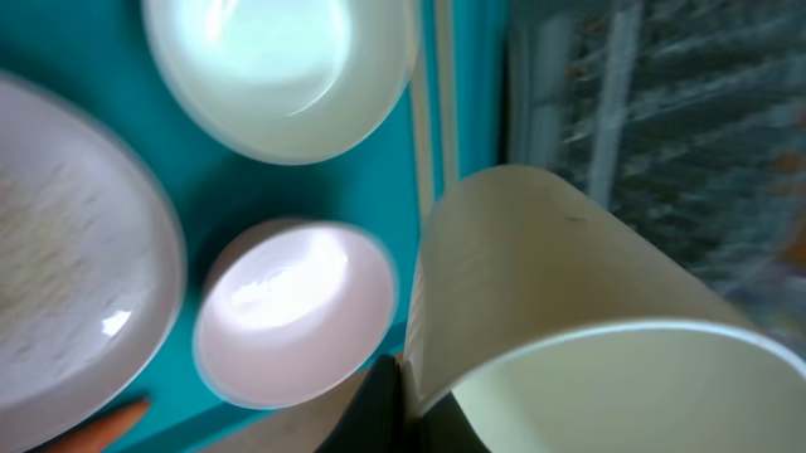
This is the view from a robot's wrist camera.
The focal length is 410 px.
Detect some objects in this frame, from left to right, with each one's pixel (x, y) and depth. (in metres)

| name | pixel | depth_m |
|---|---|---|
| white bowl | [92, 257] | 0.201 |
| white bowl | [291, 310] | 0.278 |
| white bowl | [296, 82] | 0.228 |
| metal dish rack | [684, 120] | 0.446 |

